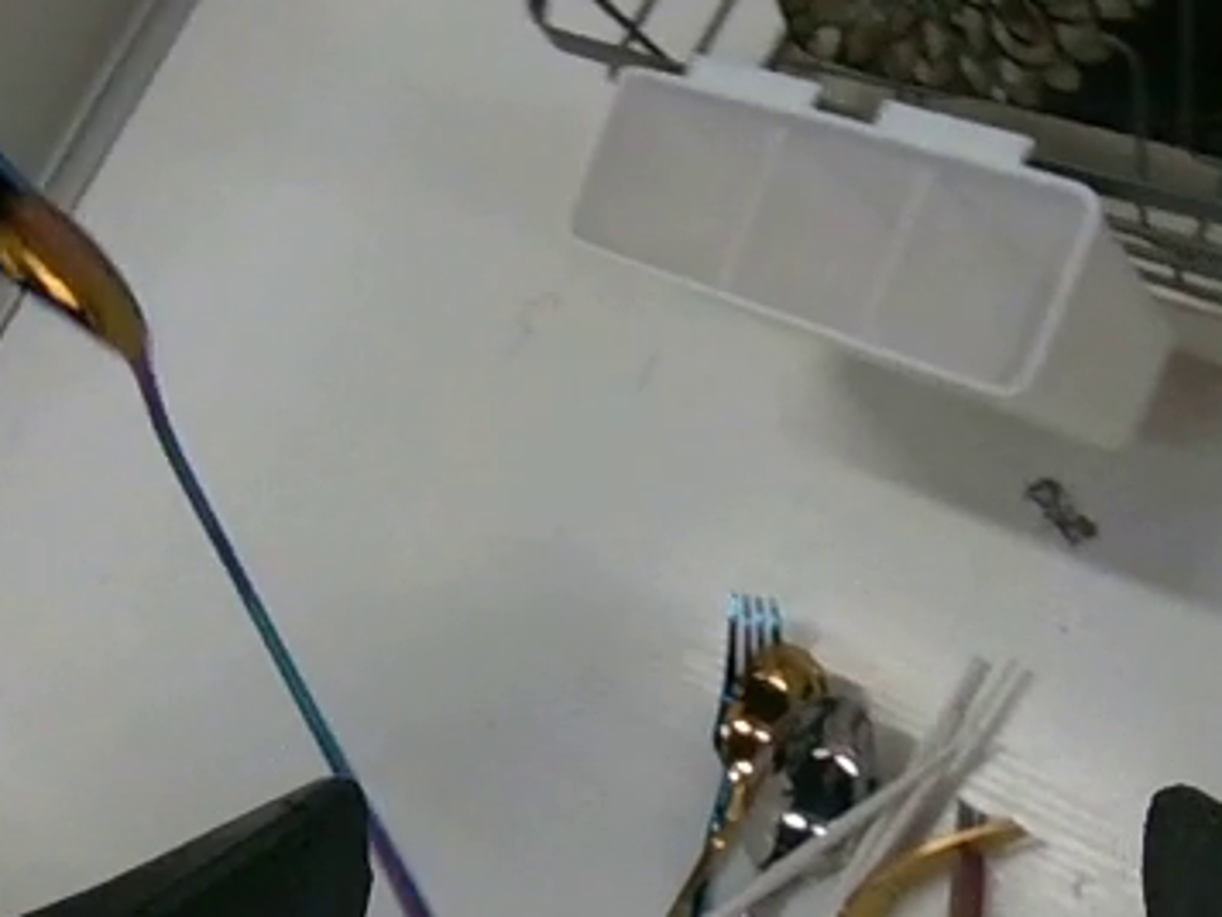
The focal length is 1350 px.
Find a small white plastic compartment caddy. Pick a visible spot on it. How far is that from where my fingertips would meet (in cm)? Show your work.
Where the fingertips would meet: pixel (749, 812), depth: about 14.9 cm
Small white plastic compartment caddy: pixel (897, 235), depth: about 33.9 cm
Forward = object depth - fingertip depth = 33.9 - 14.9 = 19.0 cm
Right of the fingertips: about 3.0 cm
Down from the fingertips: about -12.1 cm
Straight-line distance = sqrt(forward^2 + right^2 + down^2) = sqrt(19.0^2 + 3.0^2 + (-12.1)^2) = 22.7 cm
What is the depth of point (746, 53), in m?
0.545
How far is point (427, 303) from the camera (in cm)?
57.4
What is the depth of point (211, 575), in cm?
57.8
